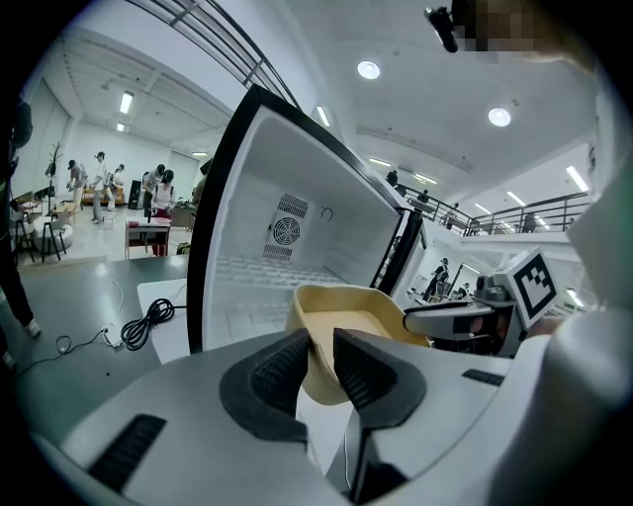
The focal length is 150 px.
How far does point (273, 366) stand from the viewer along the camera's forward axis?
69 millimetres

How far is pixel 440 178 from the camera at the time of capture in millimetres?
4418

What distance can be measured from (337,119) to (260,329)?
5725mm

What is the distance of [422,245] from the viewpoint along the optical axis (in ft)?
1.91

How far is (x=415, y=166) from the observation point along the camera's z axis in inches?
182.83

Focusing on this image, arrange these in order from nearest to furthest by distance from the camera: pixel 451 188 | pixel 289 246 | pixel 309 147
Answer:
pixel 309 147, pixel 289 246, pixel 451 188

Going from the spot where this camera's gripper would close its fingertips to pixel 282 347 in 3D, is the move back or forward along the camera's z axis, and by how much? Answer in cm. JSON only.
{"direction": "back", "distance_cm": 3.0}

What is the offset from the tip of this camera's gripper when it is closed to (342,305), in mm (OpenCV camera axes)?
(23, 12, 76)

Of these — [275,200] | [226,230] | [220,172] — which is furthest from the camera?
[275,200]

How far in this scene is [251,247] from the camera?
380 mm

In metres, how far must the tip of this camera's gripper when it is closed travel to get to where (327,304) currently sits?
0.06

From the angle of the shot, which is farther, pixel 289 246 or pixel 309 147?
pixel 289 246

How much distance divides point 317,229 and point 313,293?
348mm

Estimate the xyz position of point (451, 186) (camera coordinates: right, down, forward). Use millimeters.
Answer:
(5201, -2715, 4397)

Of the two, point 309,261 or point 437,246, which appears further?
point 437,246

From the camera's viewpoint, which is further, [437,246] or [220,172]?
[437,246]

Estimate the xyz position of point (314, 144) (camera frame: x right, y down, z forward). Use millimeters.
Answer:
(-6, -147, 171)

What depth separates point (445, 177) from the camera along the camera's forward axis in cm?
421.8

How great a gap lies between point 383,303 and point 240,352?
19.0 centimetres

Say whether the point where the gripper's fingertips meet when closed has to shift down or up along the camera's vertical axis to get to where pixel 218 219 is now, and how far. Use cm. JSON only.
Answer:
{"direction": "up", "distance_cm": 9.2}

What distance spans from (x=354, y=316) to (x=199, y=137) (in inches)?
188.30

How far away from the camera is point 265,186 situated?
0.34 meters

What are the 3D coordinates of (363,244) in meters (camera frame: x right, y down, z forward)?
(0.131, -0.031, 0.425)

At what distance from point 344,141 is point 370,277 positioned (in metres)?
5.80

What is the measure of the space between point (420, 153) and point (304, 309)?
641.9 centimetres

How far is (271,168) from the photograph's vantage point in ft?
1.03

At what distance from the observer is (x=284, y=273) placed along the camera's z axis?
0.35 meters
